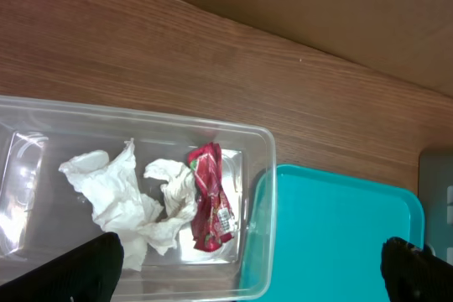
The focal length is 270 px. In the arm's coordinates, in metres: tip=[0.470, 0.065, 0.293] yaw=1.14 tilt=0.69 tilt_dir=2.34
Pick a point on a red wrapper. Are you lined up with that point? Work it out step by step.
Red wrapper: at (212, 223)
Where the gripper would land if lowered vertically: (194, 213)
Error right in the image ≈ 0.023 m
Error up in the image ≈ -0.012 m
Image right, in the arm's axes = (cos(yaw), sin(yaw)) = (cos(1.14), sin(1.14)) = (0.418, 0.909)
Image up, in the arm's axes = (-sin(yaw), cos(yaw)) = (-0.909, 0.418)
Move = error right * image right + error up * image up = 0.023 * (0.418, 0.909) + (-0.012) * (-0.909, 0.418) = (0.021, 0.016) m
Goal = tip + move = (0.470, 0.065) + (0.021, 0.016) = (0.491, 0.081) m
Distance to move = sqrt(0.021^2 + 0.016^2) = 0.026 m
Lined up (within 0.02 m)? 0.026 >= 0.02, so no
